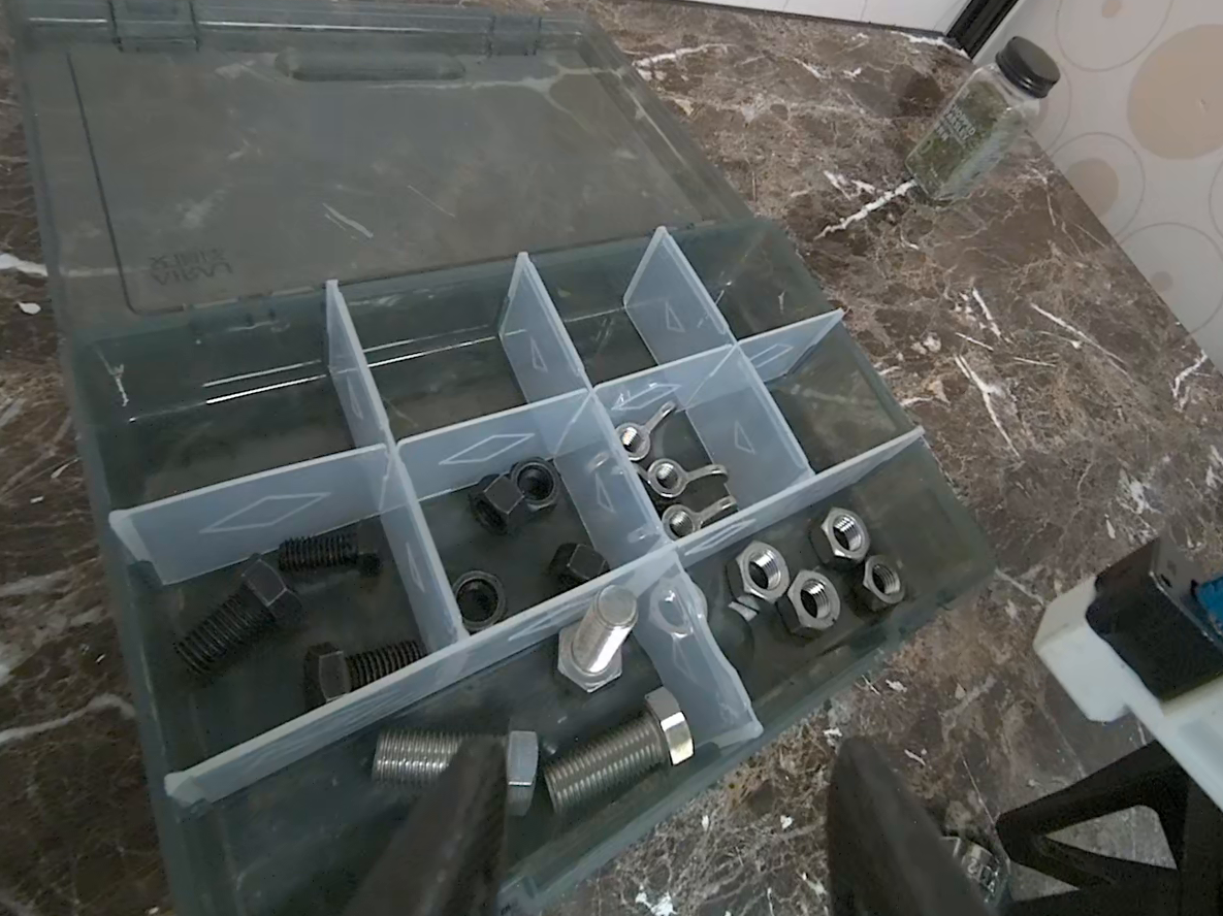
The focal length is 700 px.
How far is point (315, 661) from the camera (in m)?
0.21
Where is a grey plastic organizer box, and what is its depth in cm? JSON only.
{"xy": [96, 431], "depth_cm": 20.3}
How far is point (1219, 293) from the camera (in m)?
0.63
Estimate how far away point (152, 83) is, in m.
0.32
